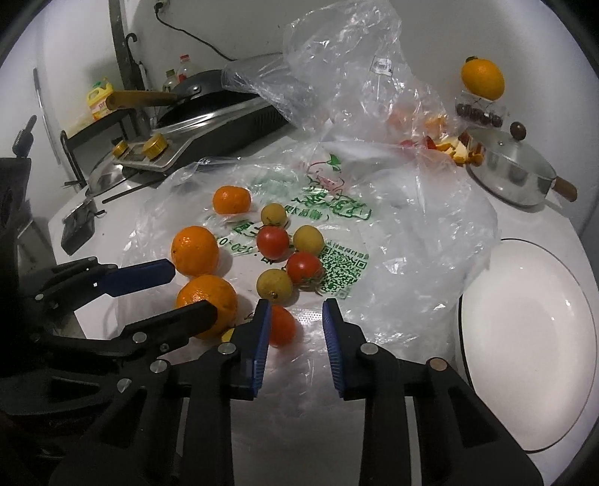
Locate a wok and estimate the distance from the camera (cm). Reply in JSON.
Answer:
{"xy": [210, 108], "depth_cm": 36.0}

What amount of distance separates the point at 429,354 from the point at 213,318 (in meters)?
0.133

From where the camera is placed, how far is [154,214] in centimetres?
19.7

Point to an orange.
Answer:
[482, 79]

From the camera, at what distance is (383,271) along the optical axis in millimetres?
172

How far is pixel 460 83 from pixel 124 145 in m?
0.785

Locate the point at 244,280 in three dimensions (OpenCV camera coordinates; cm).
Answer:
(-4.3, 3.0, 18.8)

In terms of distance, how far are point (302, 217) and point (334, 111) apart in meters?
0.176

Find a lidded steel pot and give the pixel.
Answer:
[513,175]

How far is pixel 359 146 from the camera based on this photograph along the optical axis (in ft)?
0.746

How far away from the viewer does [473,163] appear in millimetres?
252

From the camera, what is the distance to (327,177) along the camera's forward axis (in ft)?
0.829

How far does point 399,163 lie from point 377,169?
0.030 metres

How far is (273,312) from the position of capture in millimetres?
132

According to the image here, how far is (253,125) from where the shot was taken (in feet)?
1.273

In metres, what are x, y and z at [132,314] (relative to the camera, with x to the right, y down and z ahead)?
(-0.150, 0.065, 0.167)

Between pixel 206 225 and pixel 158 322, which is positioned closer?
pixel 158 322

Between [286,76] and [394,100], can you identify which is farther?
[286,76]

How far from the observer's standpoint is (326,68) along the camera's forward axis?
0.251 metres

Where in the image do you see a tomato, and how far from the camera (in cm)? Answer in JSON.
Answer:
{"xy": [283, 325], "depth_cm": 13.1}

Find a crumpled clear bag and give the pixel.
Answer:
(356, 75)

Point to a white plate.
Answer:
[524,336]

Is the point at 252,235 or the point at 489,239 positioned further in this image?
the point at 252,235
